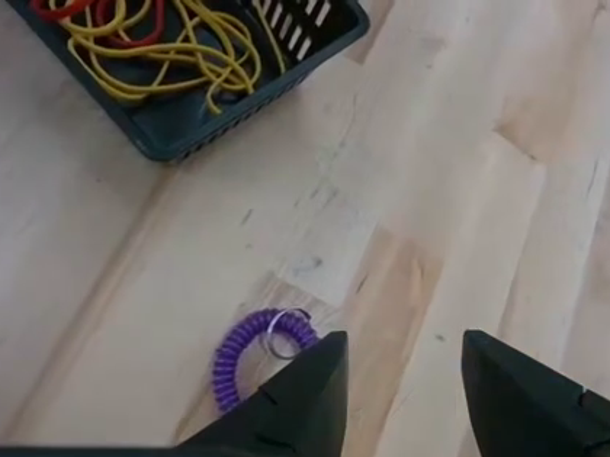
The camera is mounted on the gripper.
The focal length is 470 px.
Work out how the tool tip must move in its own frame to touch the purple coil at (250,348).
left by 62 mm, down by 52 mm, forward by 89 mm

